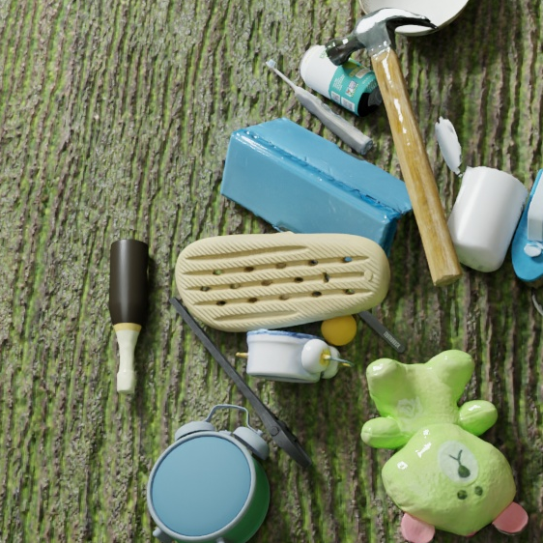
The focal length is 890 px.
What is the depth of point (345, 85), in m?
1.056
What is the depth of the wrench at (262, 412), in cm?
100.3
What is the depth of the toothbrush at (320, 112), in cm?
110.2
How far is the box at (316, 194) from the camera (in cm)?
106.0
